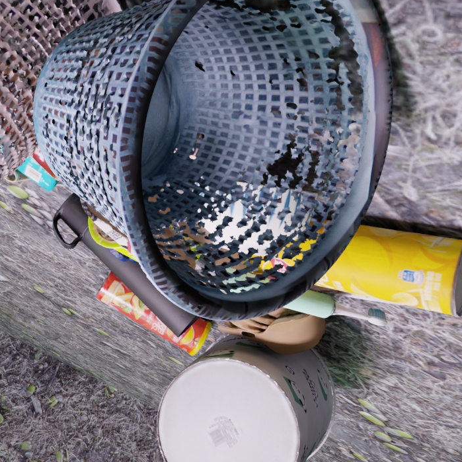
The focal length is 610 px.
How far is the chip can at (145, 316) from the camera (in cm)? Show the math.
Opposite edges: (104, 282), (205, 341)
Actual span across the line of sight ≈ 21.8 cm
Span in pixels = sqrt((205 - 104)^2 + (341 - 282)^2) = 117 px
Depth = focal length * actual span / span in pixels = 610 * 21.8 / 117 = 113.7 cm
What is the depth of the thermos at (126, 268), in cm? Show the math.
Opposite edges: (58, 209), (182, 334)
Actual span across the line of sight ≈ 24.4 cm
Span in pixels = sqrt((182 - 58)^2 + (334 - 209)^2) = 176 px
Depth = focal length * actual span / span in pixels = 610 * 24.4 / 176 = 84.6 cm
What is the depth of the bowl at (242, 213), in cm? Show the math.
Opposite edges: (214, 243), (301, 194)
Actual span across the line of sight ≈ 9.5 cm
Span in pixels = sqrt((301 - 214)^2 + (243 - 194)^2) = 100 px
Depth = focal length * actual span / span in pixels = 610 * 9.5 / 100 = 58.0 cm
